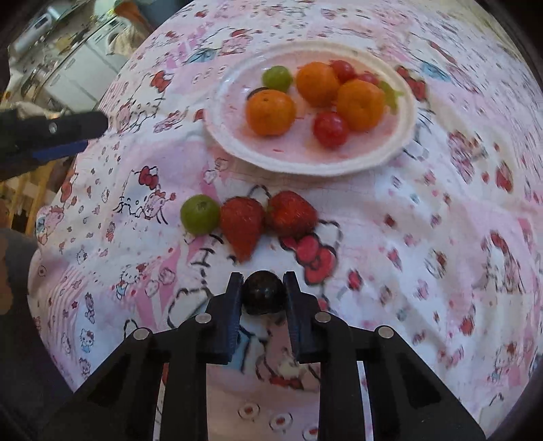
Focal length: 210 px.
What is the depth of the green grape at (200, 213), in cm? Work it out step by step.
Physical span: about 3.1 cm
Edges: (200, 194), (200, 235)
Apparent span = 235 - 194 = 41 px
Distance from the camera = focal length * physical span / apparent span = 210 * 3.1 / 41 = 15.9 cm
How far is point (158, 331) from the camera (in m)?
0.119
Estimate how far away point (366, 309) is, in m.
0.112
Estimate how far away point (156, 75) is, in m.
0.228
